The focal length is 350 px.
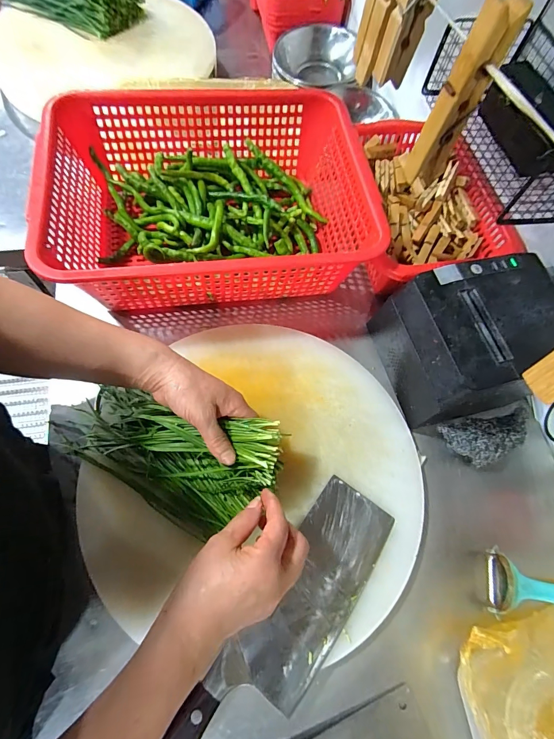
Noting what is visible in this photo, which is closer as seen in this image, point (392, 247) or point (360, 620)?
point (360, 620)

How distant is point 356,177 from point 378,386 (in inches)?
10.44

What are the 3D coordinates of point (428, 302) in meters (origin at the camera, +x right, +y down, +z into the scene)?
(0.160, -0.069, 0.381)

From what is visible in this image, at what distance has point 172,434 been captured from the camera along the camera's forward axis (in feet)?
1.12

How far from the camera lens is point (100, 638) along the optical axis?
316 millimetres

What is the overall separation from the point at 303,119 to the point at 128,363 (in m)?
0.45

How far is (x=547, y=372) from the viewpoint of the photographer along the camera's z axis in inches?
4.44

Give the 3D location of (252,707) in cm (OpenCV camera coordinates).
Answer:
(-2.3, 31.4, 30.5)

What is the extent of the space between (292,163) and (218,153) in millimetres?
119

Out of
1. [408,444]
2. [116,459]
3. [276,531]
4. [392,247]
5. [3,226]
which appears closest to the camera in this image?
[276,531]

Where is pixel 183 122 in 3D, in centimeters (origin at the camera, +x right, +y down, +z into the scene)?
(-13.2, -34.2, 50.4)

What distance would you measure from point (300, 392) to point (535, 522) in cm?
36.2

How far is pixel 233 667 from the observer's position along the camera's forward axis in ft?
0.96

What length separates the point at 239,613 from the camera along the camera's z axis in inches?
9.11

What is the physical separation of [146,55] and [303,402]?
2.839 feet

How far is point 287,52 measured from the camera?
30.71 inches

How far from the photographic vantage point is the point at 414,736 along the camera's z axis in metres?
0.31

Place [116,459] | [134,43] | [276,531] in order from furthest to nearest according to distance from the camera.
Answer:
[134,43]
[116,459]
[276,531]

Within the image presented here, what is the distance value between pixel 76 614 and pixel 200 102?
624 mm

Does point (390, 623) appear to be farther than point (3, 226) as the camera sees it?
No

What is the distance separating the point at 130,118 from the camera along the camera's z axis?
19.13 inches

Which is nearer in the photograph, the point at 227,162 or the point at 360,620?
the point at 360,620

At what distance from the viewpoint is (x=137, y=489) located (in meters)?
0.35
